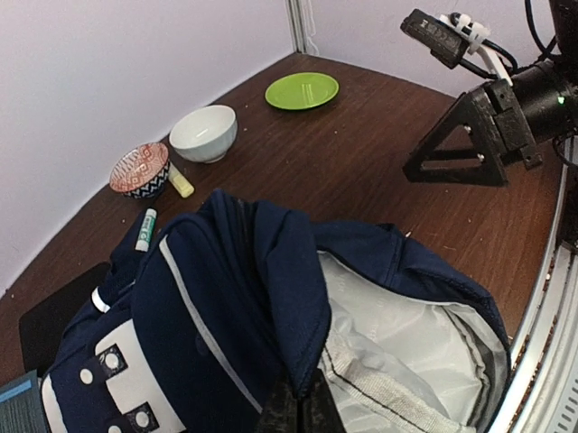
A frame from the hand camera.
Query: Seen from the camera, which is farther off, the spot at (419, 409) or the spot at (164, 64)?
Result: The spot at (164, 64).
Query: What distance separates the spot at (182, 11) from the camera?
Result: 492 millimetres.
Query: Estimate how far from the lens the spot at (256, 23) is.
Result: 640 millimetres.
Query: What's the range from the camera to the spot at (384, 26)?
Result: 589 millimetres.
Query: How far off is the spot at (200, 101) from whoever took this picture?
Result: 648 millimetres.
